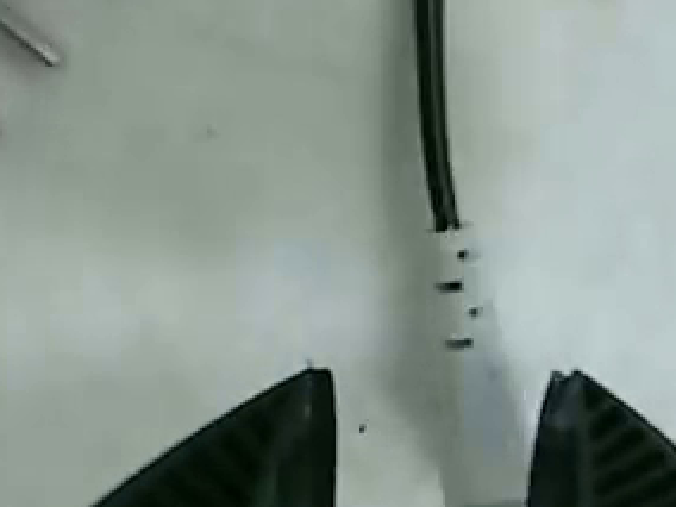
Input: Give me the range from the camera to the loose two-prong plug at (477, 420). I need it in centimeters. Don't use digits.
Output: Fourteen centimetres.
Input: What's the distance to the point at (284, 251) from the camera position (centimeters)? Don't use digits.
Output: Fourteen centimetres.
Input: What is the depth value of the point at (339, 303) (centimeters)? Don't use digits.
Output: Fourteen centimetres.
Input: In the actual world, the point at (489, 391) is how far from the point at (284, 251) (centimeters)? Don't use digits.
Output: Three centimetres.
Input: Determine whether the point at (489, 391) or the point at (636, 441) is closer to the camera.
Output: The point at (636, 441).
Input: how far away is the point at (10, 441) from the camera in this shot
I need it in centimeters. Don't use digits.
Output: Fifteen centimetres.
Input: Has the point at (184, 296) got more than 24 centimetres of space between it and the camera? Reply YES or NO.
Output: NO.
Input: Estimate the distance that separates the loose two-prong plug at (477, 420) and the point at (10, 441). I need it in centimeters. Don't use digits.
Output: Six centimetres.
